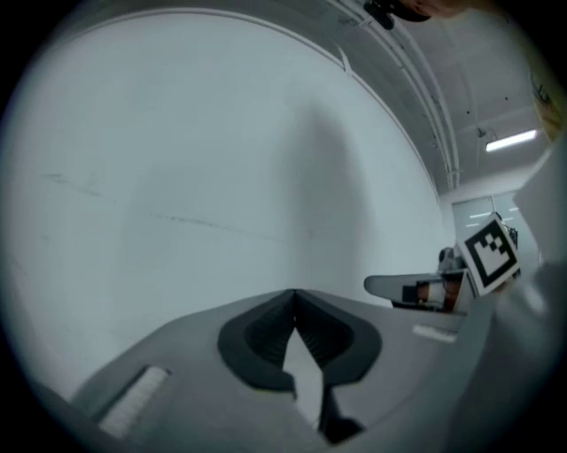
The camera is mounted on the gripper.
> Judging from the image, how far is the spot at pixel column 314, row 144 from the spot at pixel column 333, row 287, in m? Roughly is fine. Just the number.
0.28
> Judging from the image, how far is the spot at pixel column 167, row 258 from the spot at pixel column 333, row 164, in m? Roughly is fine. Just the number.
0.32
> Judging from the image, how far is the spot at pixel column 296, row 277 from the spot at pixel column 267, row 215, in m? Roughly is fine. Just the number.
0.10
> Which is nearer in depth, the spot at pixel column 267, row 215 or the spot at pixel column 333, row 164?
spot at pixel column 267, row 215
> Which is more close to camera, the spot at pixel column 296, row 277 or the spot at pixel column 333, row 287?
spot at pixel column 296, row 277
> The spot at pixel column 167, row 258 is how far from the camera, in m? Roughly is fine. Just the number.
0.12
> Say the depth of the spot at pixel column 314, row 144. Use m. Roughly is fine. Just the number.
0.24
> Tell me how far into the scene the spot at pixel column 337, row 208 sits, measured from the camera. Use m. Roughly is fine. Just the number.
0.25
